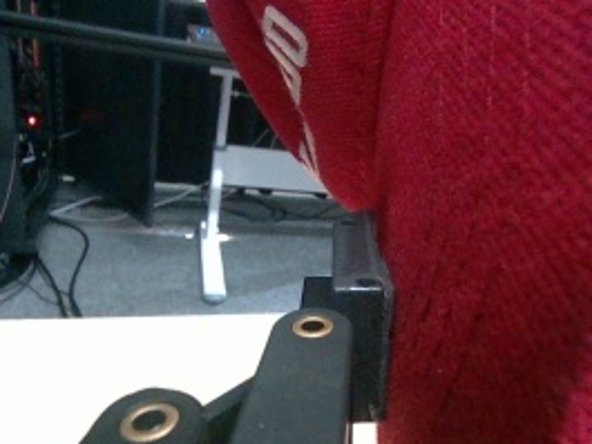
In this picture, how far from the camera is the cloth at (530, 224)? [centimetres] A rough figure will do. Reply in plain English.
It's about 5 centimetres away.
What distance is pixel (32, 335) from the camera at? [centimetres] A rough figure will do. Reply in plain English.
The depth is 48 centimetres.
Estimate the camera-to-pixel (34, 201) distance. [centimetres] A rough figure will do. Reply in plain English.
Somewhere near 162 centimetres.
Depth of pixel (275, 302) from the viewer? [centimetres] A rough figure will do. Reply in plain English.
Depth: 156 centimetres.
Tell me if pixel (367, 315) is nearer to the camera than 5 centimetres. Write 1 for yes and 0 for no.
0
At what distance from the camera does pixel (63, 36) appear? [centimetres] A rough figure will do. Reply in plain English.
Pixel (63, 36) sits about 94 centimetres away.
